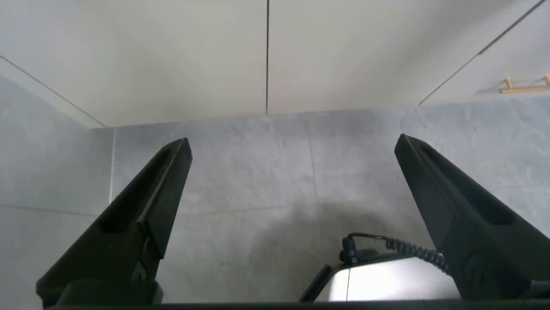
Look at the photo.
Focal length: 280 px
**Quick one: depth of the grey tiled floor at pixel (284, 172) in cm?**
74.7

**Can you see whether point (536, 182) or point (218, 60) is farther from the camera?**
point (536, 182)

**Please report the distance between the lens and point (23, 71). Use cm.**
44.0

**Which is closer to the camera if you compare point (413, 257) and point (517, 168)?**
point (413, 257)

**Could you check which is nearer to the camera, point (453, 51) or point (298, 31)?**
point (298, 31)

